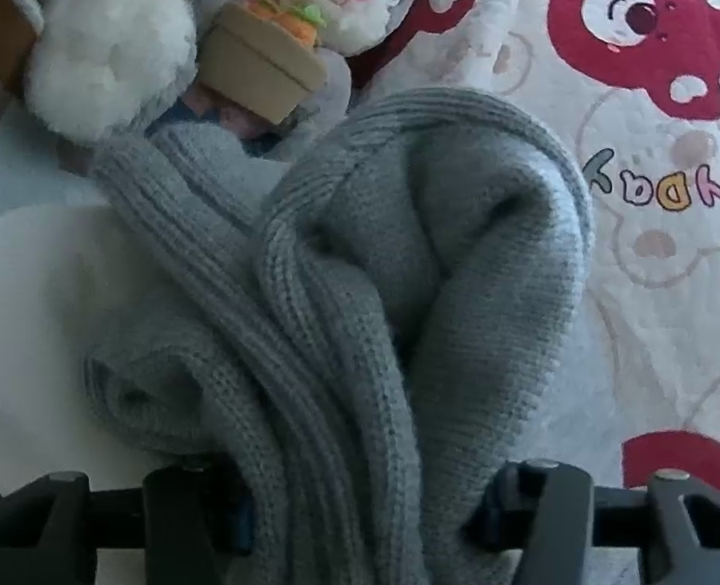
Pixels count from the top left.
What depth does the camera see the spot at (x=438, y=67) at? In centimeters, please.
53.9 cm

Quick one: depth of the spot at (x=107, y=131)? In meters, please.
0.346 m

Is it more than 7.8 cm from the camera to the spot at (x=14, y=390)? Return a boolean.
True

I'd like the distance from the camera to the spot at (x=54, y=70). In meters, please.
0.310 m

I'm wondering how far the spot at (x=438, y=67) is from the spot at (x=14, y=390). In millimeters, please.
493 mm

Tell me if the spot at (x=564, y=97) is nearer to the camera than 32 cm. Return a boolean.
False

